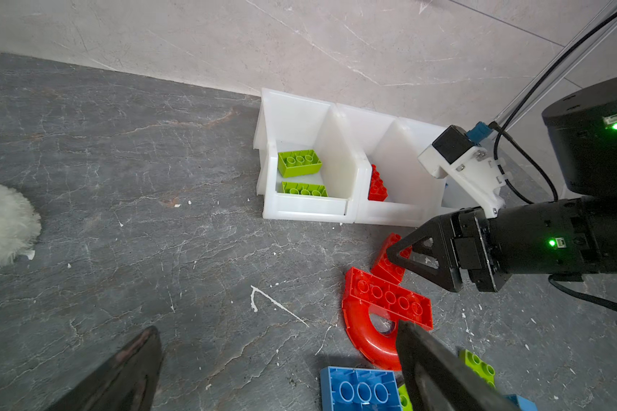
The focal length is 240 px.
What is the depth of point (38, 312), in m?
0.194
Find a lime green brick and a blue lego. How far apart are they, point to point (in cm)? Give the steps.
Lime green brick: at (486, 367), depth ≈ 25.9 cm
Blue lego: at (358, 392), depth ≈ 20.9 cm
Difference across the image ≈ 15.3 cm
Depth difference = 25.9 - 20.9 = 5.0 cm
Distance = sqrt(difference across the image^2 + depth difference^2) = sqrt(15.3^2 + 5.0^2) = 16.1 cm
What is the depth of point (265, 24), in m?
0.434
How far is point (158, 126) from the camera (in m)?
0.360
